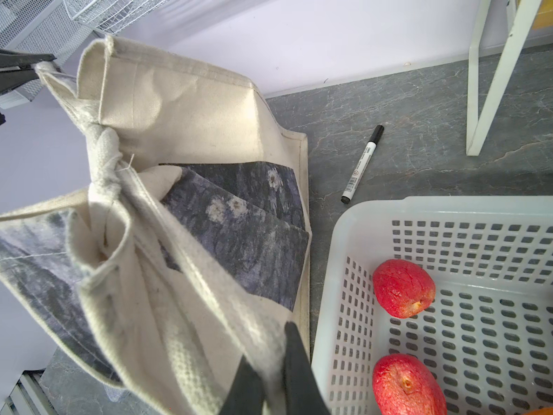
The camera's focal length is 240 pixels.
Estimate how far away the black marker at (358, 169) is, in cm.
38.5
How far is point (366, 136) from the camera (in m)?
0.398
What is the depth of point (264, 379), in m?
0.069
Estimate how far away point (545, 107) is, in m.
0.296
